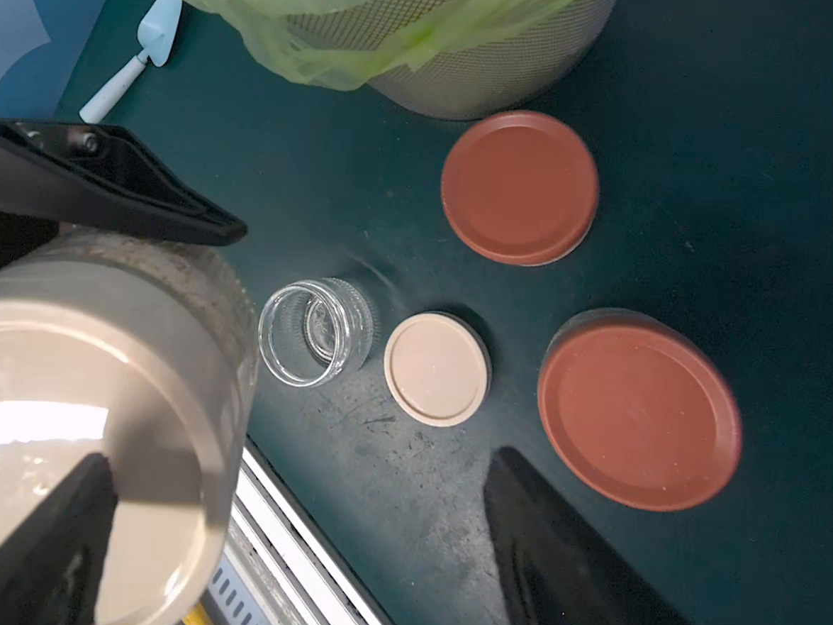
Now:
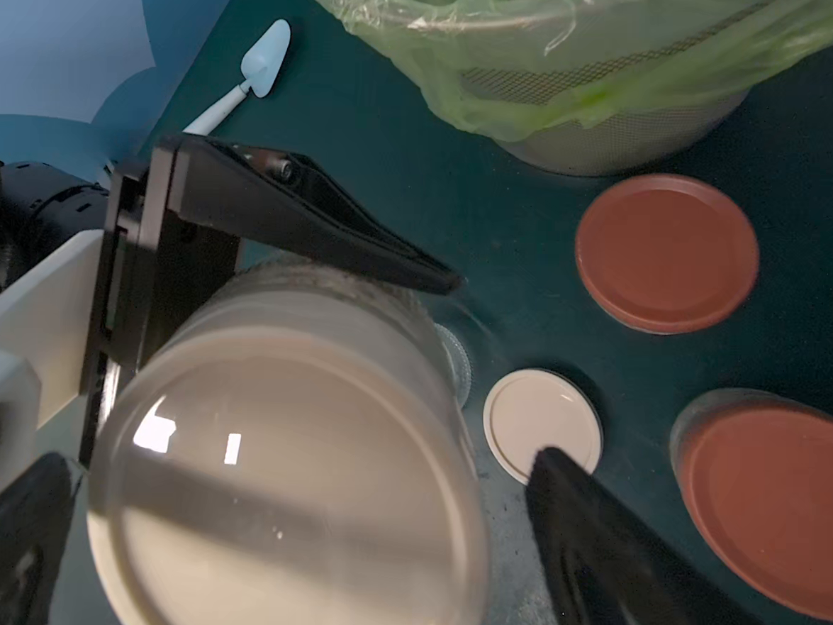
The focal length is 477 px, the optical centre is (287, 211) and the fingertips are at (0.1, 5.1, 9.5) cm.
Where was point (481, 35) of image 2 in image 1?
out of view
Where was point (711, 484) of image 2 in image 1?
[561, 401]
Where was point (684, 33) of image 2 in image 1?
out of view
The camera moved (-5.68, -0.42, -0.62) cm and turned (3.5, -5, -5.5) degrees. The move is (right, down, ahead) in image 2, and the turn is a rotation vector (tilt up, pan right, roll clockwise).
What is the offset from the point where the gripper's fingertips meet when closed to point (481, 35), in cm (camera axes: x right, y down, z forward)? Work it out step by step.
Same point in image 1: out of view, so can't triangulate
Depth by eye ≈ 16.9 cm
Right of the camera ≈ 6.8 cm
Down from the camera ≈ -5.8 cm
Offset = (right, down, depth) - fingertips = (6.8, -5.8, 16.9) - (0.1, 5.1, 9.5) = (6.7, -10.9, 7.4) cm
Would the fingertips close on that exact spot? no
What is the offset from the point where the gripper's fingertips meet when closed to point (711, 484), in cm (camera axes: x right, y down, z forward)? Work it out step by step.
Same point in image 1: (561, 401)
Lens distortion: small
With the camera's turn undone = (561, 401) rotated by (-3.5, 5, 5.5) degrees = (606, 478)
Disparity in x = 606 - 711 = -105 px
Pixels from centre = 606 - 287 = 319 px
Depth = (focal length * move right - pixels from centre * move ahead) / disparity = (477 * (-5.68) - 319 * (-0.62)) / (-105) = (-2709.36 - (-197.78)) / (-105) = -2511.58 / (-105) = 23.9 cm
Right of the camera ≈ 21.2 cm
Down from the camera ≈ 12.9 cm
Offset = (right, down, depth) - fingertips = (21.2, 12.9, 23.9) - (0.1, 5.1, 9.5) = (21.1, 7.8, 14.4) cm
Would the fingertips close on that exact spot? no
